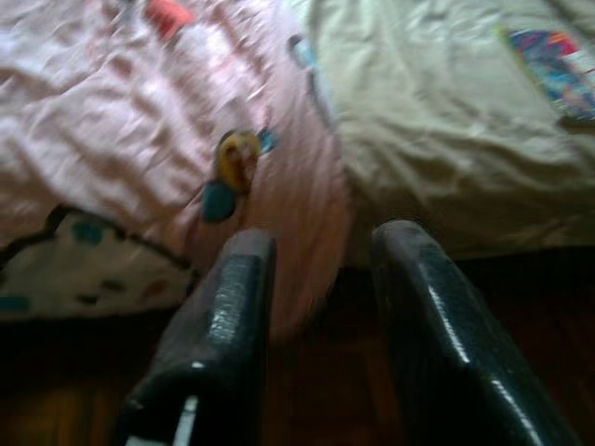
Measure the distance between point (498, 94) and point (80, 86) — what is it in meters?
0.54

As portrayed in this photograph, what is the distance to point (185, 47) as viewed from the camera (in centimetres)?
43.8

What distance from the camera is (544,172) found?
1.602ft

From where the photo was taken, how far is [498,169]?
46.9cm

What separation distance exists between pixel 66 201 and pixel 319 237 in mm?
247

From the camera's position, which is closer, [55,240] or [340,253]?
[55,240]

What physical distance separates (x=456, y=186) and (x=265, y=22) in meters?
0.32

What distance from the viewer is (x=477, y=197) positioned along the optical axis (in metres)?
0.47

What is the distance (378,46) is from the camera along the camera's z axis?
0.53 meters

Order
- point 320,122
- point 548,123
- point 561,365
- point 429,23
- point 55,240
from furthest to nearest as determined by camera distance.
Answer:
point 561,365 → point 429,23 → point 548,123 → point 320,122 → point 55,240

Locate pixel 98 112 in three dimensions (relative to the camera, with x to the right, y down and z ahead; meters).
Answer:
(-0.196, -0.106, 0.366)

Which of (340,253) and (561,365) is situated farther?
(561,365)

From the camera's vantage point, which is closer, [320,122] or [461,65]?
[320,122]

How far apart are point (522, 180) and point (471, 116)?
10.7cm

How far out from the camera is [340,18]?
0.54 meters

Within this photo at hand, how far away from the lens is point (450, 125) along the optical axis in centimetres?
47.0

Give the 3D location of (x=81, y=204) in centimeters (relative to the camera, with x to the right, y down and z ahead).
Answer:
(-19.5, -1.3, 33.5)

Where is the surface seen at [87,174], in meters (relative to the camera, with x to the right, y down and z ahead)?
(-0.191, -0.042, 0.340)

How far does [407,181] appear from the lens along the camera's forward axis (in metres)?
0.43

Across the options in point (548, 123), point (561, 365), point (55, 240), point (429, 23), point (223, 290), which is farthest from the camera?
point (561, 365)

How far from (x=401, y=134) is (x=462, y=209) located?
12.7 centimetres

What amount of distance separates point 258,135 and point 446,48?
36.7 cm

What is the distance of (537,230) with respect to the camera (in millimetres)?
562
